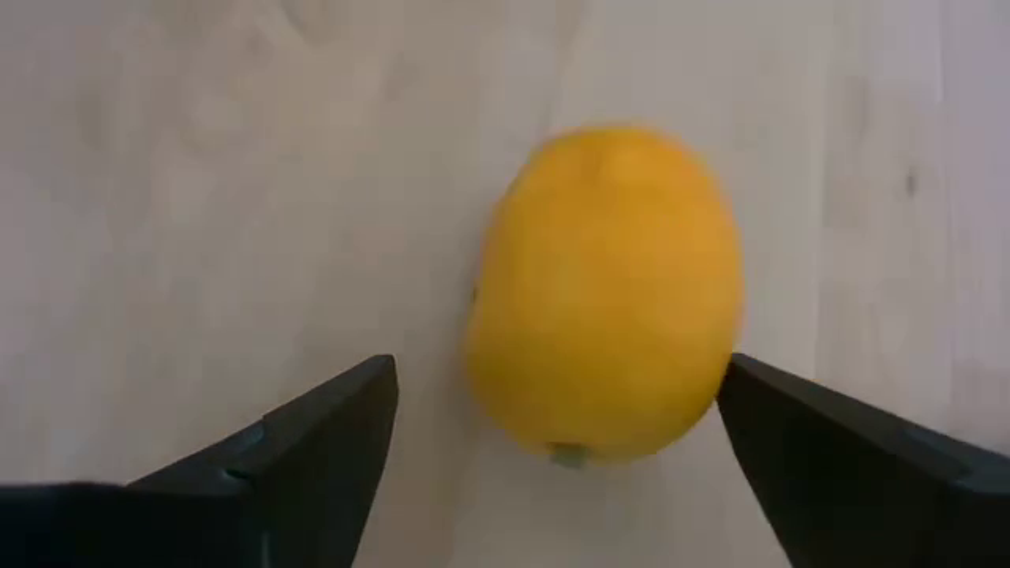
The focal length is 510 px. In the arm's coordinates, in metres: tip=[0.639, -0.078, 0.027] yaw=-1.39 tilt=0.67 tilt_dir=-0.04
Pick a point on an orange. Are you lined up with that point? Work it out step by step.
Orange: at (608, 292)
Where the gripper would land if lowered straight down: (560, 373)
Gap right in the image ≈ 0.001 m
Gap up in the image ≈ 0.010 m
Image right, in the arm's axes = (cos(yaw), sin(yaw)) = (cos(-1.39), sin(-1.39)) = (0.180, -0.984)
Image up, in the arm's axes = (-sin(yaw), cos(yaw)) = (0.984, 0.180)
Move = gap right * image right + gap up * image up = 0.001 * (0.180, -0.984) + 0.010 * (0.984, 0.180) = (0.010, 0.001) m
Goal = tip + move = (0.639, -0.078) + (0.010, 0.001) = (0.649, -0.077) m
Distance to move = sqrt(0.010^2 + 0.001^2) = 0.010 m
Lined up (within 0.02 m)? 0.010 < 0.02, so yes
